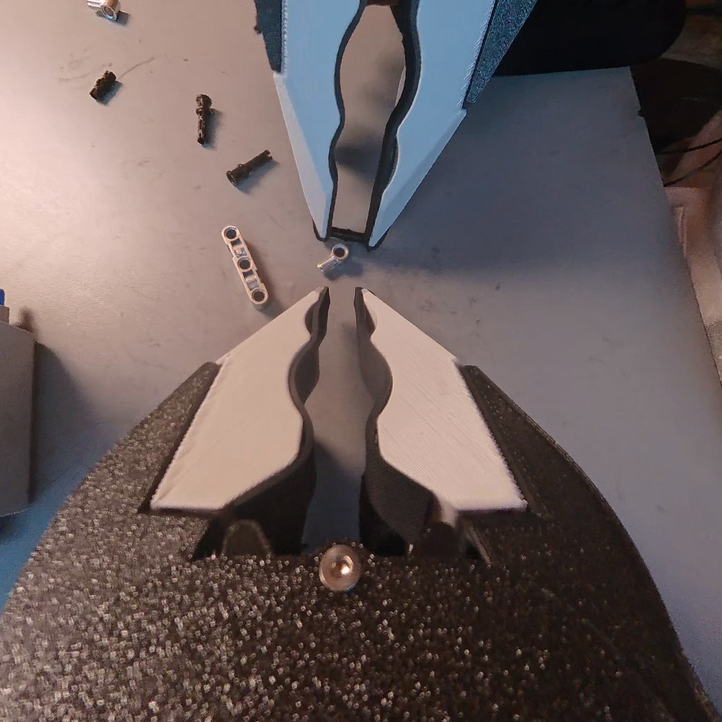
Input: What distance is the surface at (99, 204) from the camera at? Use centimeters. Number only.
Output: 15.9
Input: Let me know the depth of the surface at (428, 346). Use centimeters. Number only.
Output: 10.5
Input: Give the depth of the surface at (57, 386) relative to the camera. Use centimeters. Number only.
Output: 14.1
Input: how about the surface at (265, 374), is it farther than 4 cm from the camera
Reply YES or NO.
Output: YES.
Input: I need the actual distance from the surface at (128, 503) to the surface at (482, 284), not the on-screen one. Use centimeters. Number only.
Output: 16.2
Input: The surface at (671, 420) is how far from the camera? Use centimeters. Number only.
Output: 17.5
